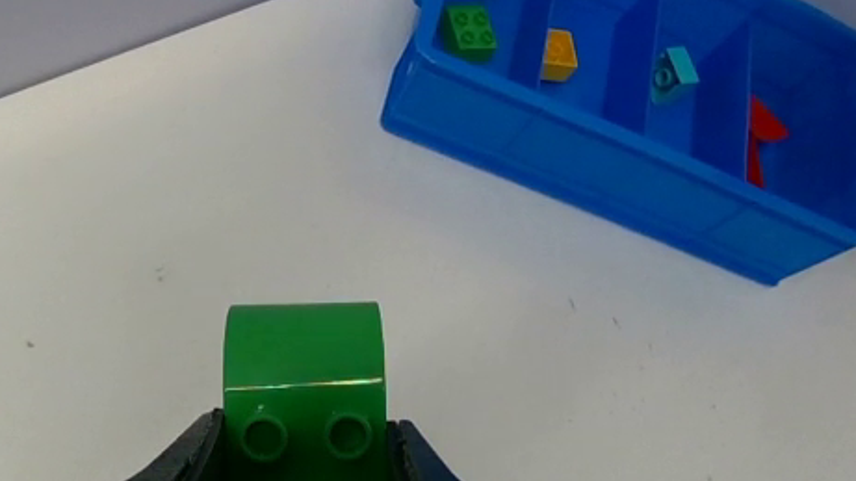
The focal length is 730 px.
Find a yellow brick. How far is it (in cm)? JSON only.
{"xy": [559, 62], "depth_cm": 53.3}
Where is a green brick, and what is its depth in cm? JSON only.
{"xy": [305, 366], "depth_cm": 14.0}
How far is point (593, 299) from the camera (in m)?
0.512
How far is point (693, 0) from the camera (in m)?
0.555
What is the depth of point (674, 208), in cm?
50.5
